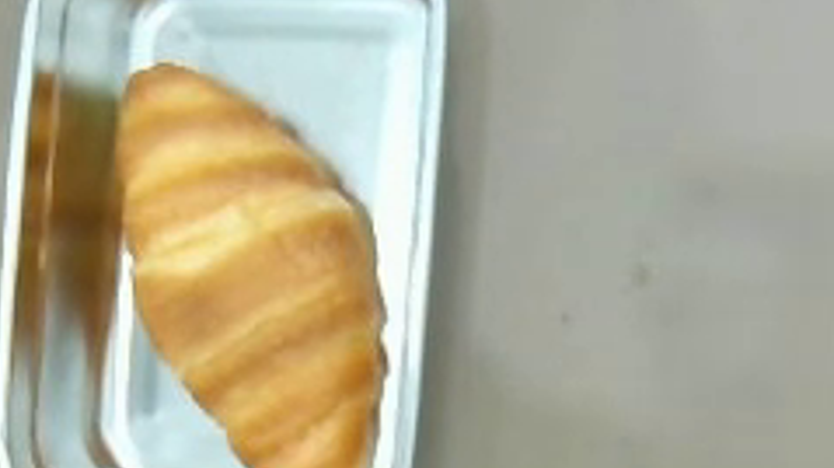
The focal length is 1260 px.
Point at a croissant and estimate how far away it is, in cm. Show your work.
Location: (249, 242)
Endpoints: (138, 307), (373, 273)
Apparent size = sqrt((373 - 138)**2 + (307 - 273)**2) = 237 px
Actual size ~ 6.8 cm
Depth = focal length * actual size / apparent size = 1260 * 6.8 / 237 = 36.2 cm
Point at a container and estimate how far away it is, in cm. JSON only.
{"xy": [312, 12], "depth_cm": 39.3}
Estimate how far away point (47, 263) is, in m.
0.371
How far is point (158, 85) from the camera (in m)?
0.378
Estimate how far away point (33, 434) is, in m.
0.370
